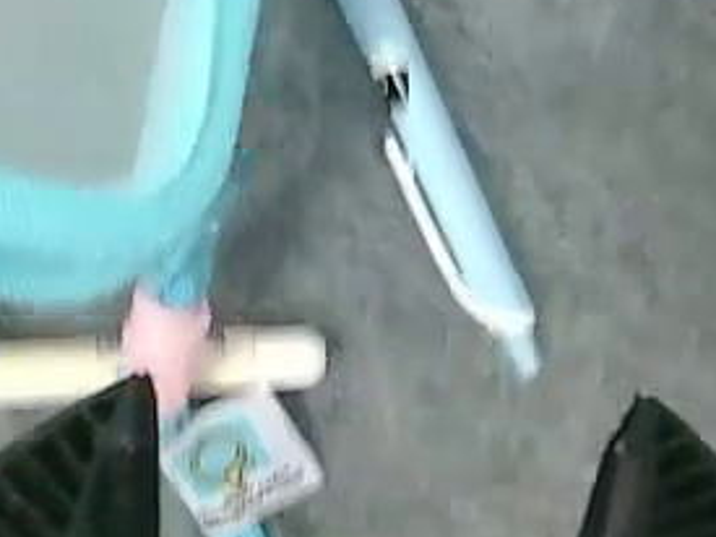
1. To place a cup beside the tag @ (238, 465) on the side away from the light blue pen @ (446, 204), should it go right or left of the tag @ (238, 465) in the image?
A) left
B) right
A)
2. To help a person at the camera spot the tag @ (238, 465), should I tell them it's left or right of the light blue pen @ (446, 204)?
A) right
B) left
B)
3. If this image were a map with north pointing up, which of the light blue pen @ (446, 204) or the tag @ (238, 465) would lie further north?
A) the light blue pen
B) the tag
A)
